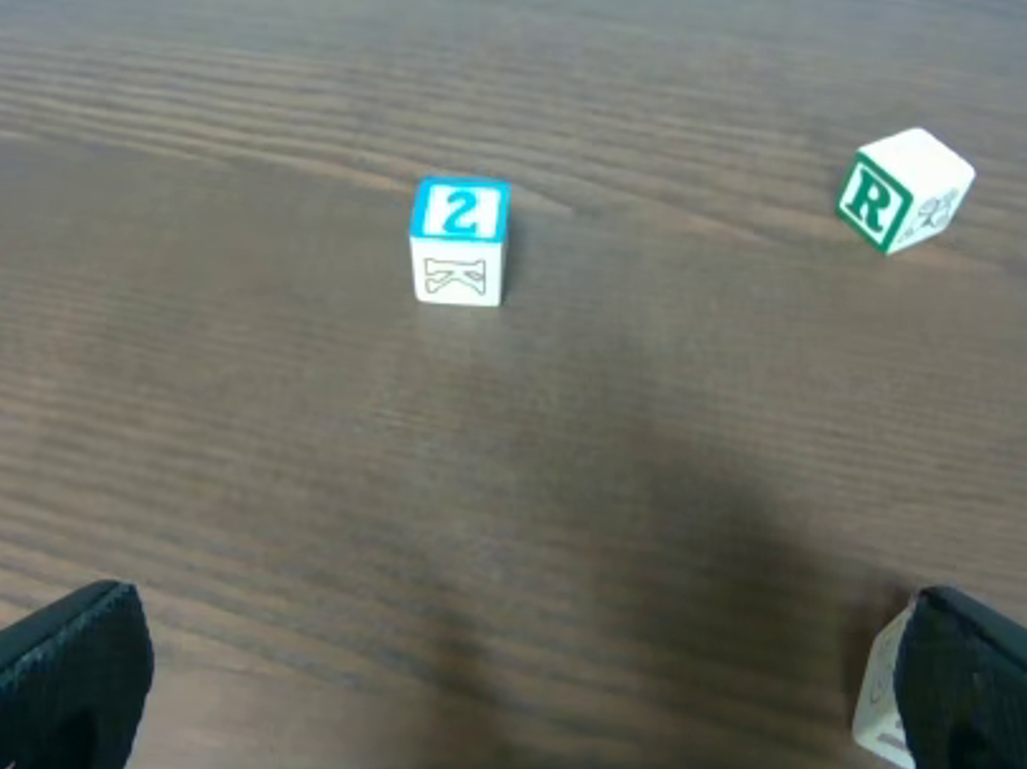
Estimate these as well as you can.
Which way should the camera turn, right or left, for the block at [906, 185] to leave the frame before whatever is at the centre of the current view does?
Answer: left
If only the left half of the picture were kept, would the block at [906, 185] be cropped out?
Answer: yes
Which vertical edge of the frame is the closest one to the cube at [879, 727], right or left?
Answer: right
